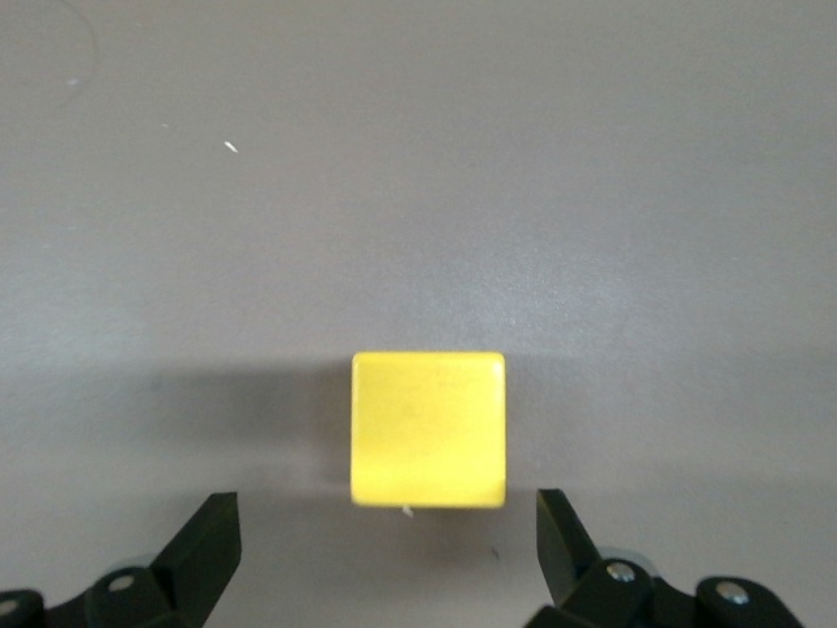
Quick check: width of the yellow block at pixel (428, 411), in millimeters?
50 millimeters
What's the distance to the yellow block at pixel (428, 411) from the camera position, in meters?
0.165 meters
